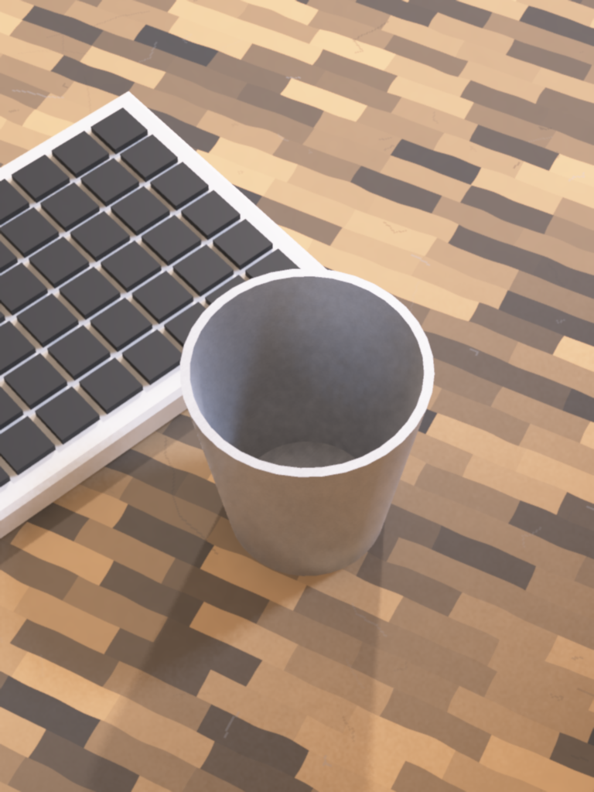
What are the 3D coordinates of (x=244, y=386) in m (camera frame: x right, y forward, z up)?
(-0.017, 0.557, 0.003)

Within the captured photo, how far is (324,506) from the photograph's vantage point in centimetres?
51.1

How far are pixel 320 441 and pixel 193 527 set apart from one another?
0.178 feet

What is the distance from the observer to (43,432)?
58.1 cm

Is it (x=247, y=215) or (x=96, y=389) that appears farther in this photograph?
(x=247, y=215)

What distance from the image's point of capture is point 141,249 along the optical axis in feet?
2.044

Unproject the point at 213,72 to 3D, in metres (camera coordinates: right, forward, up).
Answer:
(-0.035, 0.698, 0.135)

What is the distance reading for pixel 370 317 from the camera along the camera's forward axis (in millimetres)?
535

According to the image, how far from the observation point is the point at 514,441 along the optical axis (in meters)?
0.595

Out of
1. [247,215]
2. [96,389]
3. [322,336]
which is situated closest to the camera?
[322,336]

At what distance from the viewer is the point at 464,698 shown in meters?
0.540

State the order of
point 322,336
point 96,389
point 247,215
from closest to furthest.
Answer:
point 322,336
point 96,389
point 247,215

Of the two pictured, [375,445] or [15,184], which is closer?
[375,445]

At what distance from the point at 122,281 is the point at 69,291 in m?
0.020

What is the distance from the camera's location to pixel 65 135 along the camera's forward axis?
2.163 ft

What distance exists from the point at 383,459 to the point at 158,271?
0.160 metres

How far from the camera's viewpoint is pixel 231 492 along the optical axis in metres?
0.524

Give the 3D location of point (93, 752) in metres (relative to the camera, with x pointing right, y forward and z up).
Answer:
(-0.064, 0.530, -0.113)

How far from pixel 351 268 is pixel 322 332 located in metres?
0.094

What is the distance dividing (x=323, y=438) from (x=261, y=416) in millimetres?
27

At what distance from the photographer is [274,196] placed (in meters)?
0.659

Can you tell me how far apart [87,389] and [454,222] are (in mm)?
163

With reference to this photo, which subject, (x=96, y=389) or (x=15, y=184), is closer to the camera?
(x=96, y=389)
